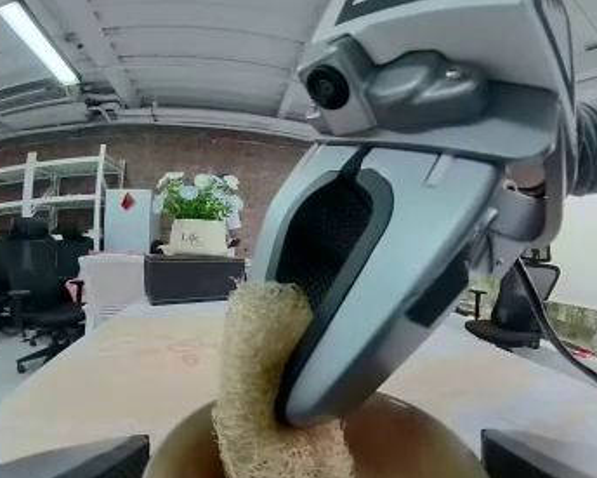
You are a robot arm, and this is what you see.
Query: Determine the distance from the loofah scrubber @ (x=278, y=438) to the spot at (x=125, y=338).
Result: Estimated: 30.8 cm.
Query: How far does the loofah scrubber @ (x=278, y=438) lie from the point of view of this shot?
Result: 8.4 cm, roughly.
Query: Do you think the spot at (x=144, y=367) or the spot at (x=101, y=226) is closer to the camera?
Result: The spot at (x=144, y=367), by the look of it.
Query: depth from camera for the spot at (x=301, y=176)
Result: Looks like 14.1 cm.
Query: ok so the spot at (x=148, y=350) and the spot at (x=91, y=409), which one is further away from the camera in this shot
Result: The spot at (x=148, y=350).
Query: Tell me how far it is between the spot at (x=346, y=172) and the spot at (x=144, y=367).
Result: approx 25.4 cm
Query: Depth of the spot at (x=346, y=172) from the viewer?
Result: The depth is 12.4 cm.
